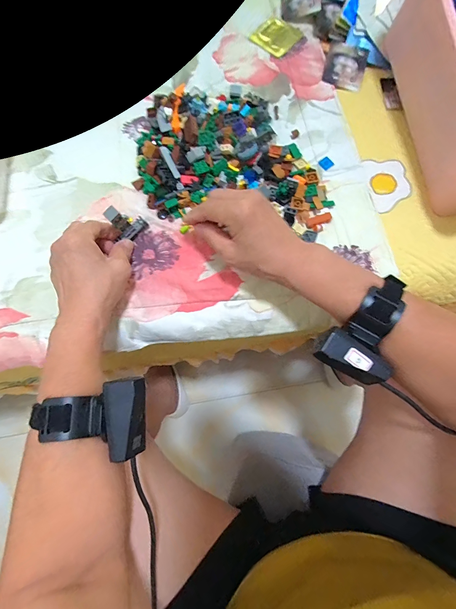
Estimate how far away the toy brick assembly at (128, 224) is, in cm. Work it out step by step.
Edge pixels: (103, 212), (146, 229)
Real span: about 5.5 cm
Span in the image = sqrt((146 - 103)^2 + (229 - 212)^2) = 46 px
Focal length: about 300 px
Depth = focal length * real span / span in the image = 300 * 5.5 / 46 = 35.9 cm
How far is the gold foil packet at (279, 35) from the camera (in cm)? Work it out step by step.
Edge pixels: (263, 50), (289, 23)
Real span: about 5.9 cm
Span in the image = sqrt((289 - 263)^2 + (50 - 23)^2) = 37 px
Depth = focal length * real span / span in the image = 300 * 5.9 / 37 = 47.8 cm
